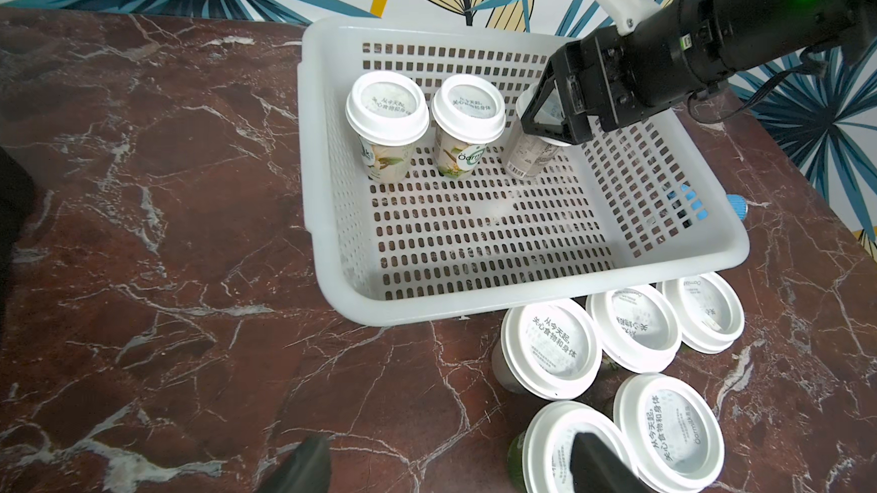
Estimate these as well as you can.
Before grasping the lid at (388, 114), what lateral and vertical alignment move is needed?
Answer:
Left: 5.4 centimeters / up: 5.7 centimeters
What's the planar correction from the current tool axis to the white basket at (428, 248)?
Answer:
Left: 2.0 centimeters / down: 5.4 centimeters
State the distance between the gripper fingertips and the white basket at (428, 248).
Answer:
24.1 centimeters
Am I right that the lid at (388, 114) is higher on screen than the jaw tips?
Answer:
Yes
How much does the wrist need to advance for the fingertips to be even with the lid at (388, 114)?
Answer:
26.1 centimeters
